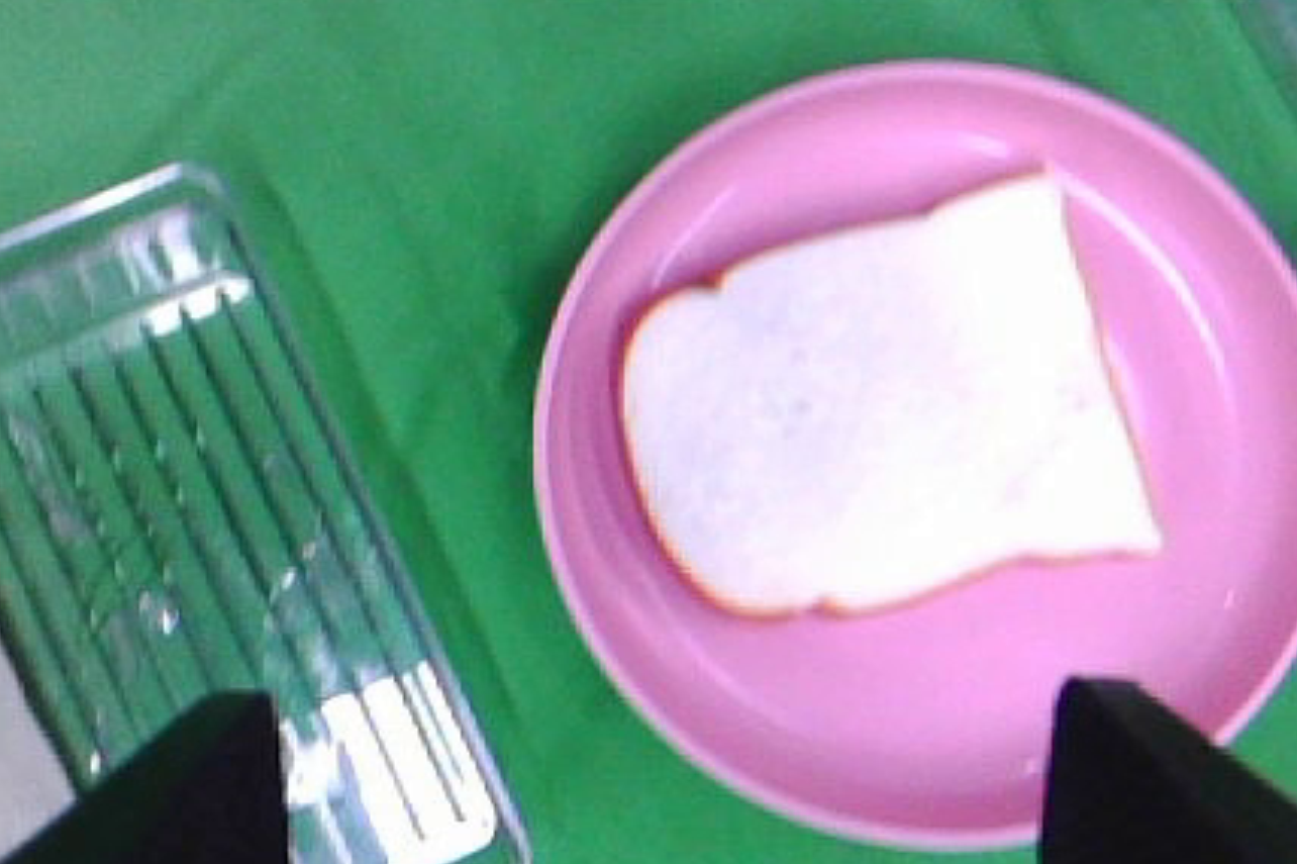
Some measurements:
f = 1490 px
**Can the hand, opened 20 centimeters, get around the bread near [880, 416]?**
Yes.

